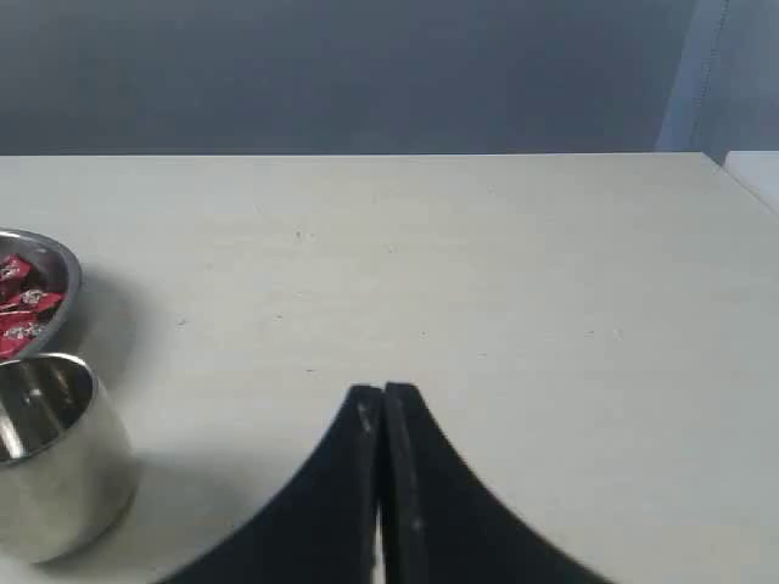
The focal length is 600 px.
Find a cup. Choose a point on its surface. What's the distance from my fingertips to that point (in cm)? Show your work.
Where the fingertips would meet: pixel (385, 425), depth ≈ 12.0 cm
Cup: pixel (55, 469), depth ≈ 24.8 cm
Forward = object depth − fingertip depth = 24.8 − 12.0 = 12.8 cm
Right of the fingertips ≈ -13.5 cm
Down from the fingertips ≈ 5.1 cm
Straight-line distance = √(forward² + right² + down²) = √(12.8² + (-13.5)² + 5.1²) = 19.3 cm
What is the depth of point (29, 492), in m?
0.245
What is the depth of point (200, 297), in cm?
44.5
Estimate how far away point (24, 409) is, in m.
0.294
